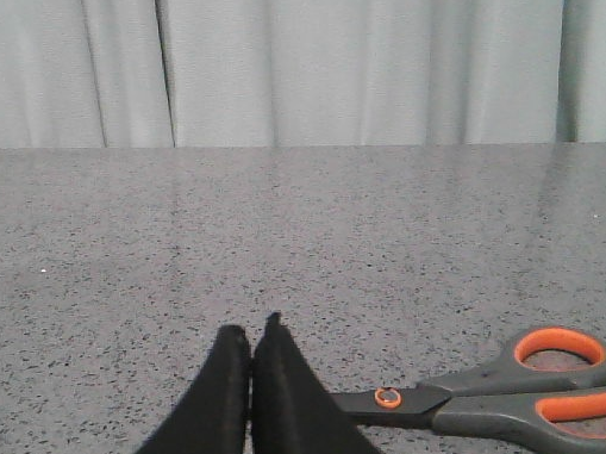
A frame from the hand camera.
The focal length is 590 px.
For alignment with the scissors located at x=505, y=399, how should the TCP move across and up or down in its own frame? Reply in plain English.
Approximately 10.1 centimeters to the right and 8.4 centimeters down.
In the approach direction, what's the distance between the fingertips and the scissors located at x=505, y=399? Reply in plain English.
Roughly 9.2 centimeters.
